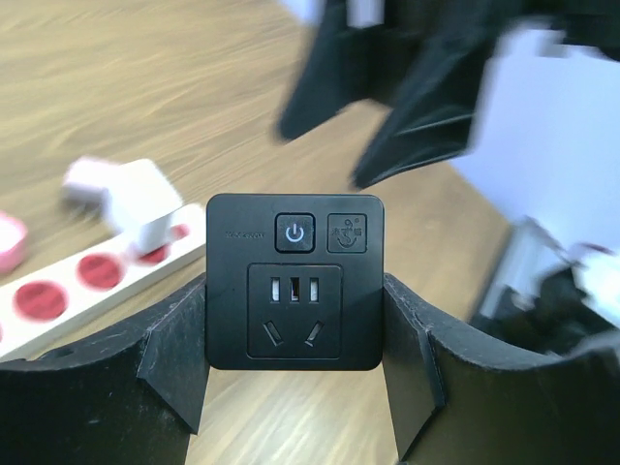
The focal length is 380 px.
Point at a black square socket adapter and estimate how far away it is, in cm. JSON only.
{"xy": [295, 261], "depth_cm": 12.4}
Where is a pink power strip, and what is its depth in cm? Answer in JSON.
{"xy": [56, 299], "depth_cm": 28.5}
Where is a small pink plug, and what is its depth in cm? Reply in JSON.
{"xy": [14, 232], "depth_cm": 29.5}
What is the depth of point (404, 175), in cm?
64.0
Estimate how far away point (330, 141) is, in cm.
59.5
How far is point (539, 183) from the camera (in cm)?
69.5
